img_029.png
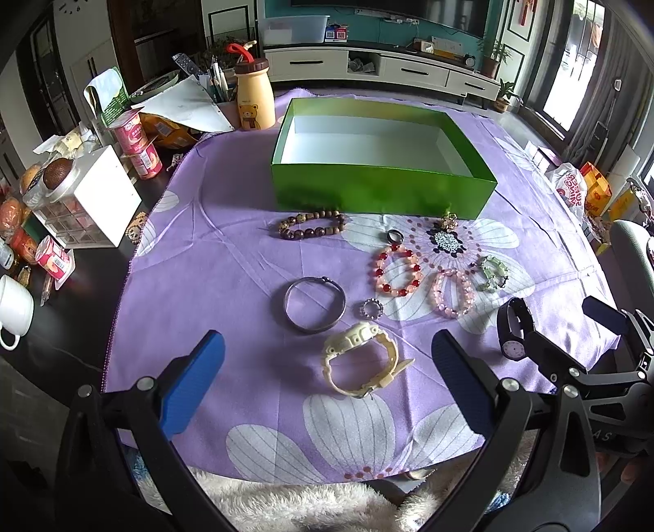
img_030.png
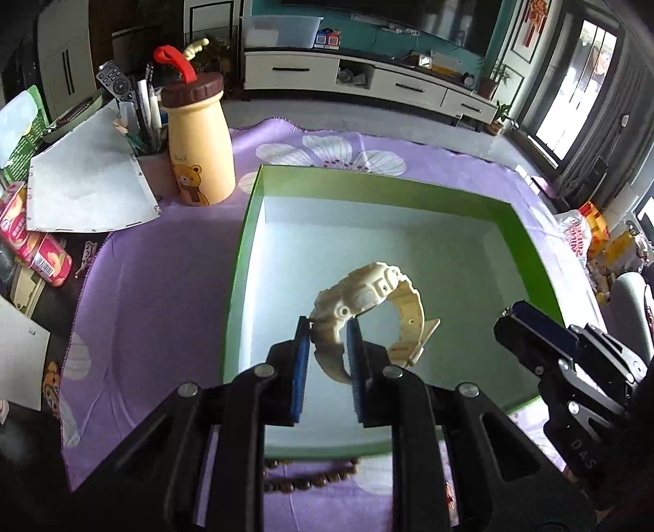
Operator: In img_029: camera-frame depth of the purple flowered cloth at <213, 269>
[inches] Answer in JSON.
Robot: {"answer_in": 10.1}
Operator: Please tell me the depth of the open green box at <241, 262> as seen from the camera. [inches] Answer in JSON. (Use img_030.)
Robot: {"answer_in": 5.9}
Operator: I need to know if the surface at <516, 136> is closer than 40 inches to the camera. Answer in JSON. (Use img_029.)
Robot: {"answer": false}
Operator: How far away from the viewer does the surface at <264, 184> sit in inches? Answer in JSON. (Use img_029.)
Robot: {"answer_in": 13.0}
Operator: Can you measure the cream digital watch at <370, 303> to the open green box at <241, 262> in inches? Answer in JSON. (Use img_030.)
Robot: {"answer_in": 3.4}
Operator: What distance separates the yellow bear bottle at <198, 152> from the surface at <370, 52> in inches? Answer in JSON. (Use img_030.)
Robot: {"answer_in": 75.8}
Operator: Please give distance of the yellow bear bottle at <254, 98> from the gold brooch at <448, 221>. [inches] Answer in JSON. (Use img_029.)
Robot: {"answer_in": 14.9}
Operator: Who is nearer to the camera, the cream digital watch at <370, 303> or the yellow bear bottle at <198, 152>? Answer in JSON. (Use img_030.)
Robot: {"answer": "cream digital watch"}
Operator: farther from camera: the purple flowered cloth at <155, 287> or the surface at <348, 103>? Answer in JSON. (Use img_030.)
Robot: {"answer": "surface at <348, 103>"}
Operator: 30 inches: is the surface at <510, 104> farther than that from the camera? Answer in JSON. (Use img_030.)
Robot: {"answer": true}
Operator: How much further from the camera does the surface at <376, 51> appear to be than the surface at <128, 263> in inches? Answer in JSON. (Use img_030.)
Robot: {"answer_in": 47.2}
